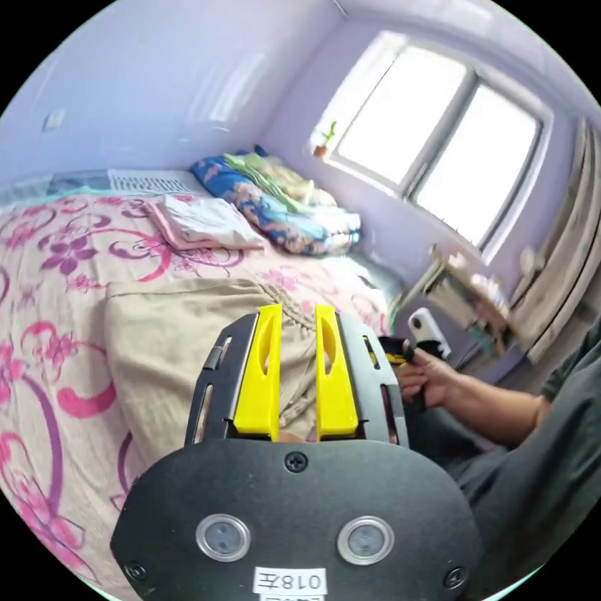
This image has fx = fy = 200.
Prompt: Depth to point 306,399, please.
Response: 38.9 centimeters

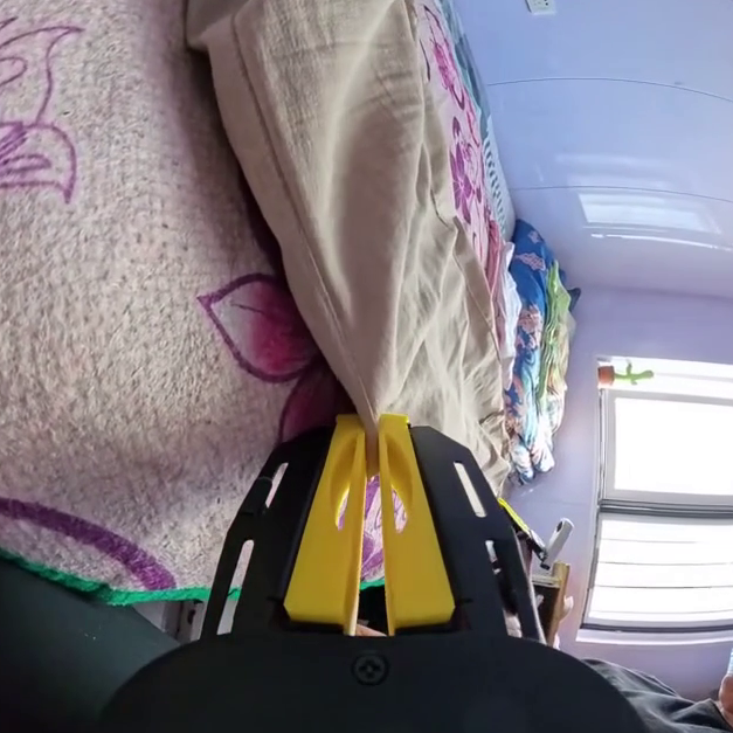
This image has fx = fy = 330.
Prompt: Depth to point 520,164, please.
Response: 158.0 centimeters

